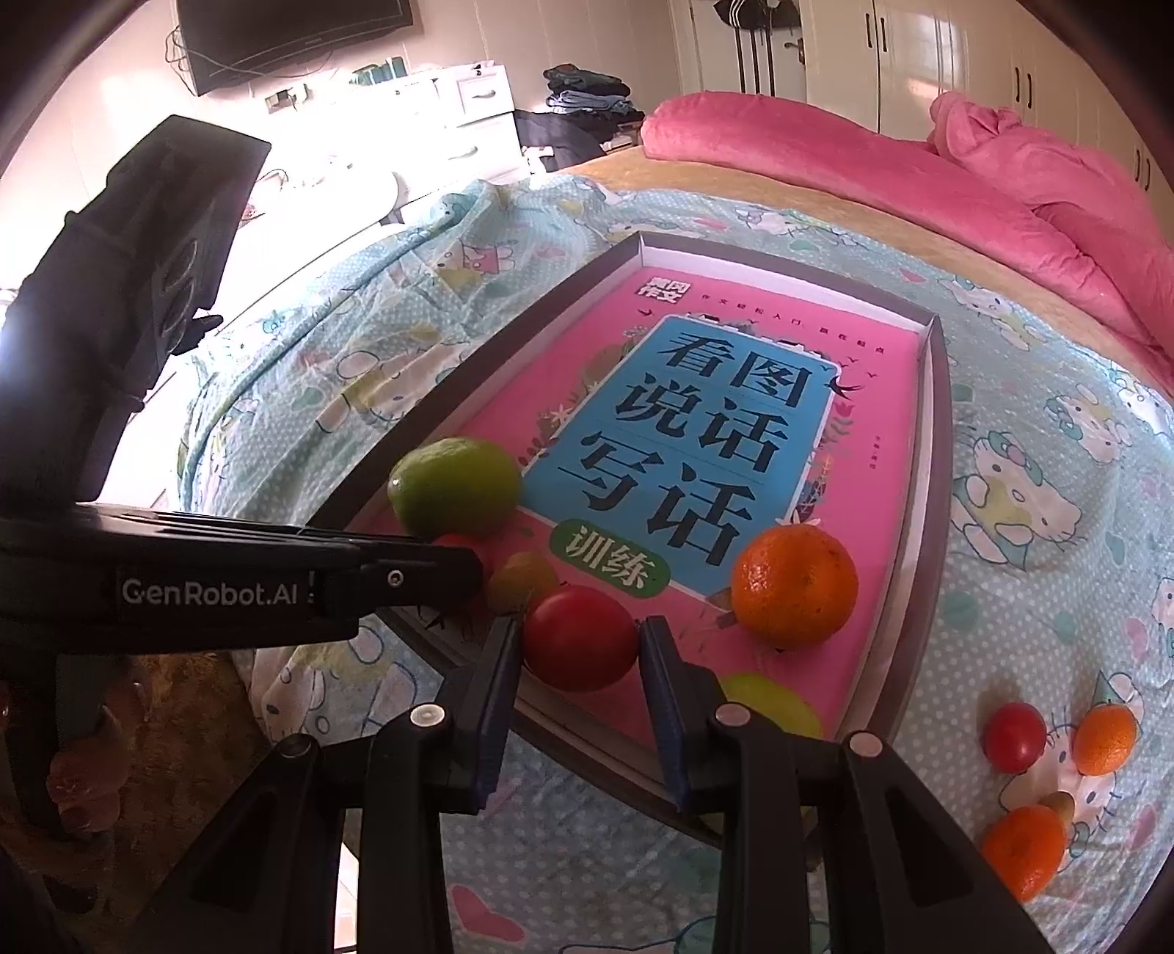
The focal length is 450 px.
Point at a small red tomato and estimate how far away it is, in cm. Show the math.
Position in the image: (580, 643)
Endpoints: (580, 585), (580, 691)
Span in pixels = 691 - 585 = 106 px
Real span ≈ 2.8 cm
Distance = focal length × real span / span in pixels = 450 × 2.8 / 106 = 11.9 cm
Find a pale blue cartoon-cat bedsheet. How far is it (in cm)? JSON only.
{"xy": [271, 435], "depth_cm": 25.6}
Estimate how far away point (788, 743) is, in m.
0.066
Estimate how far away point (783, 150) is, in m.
0.468
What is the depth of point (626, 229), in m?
0.369
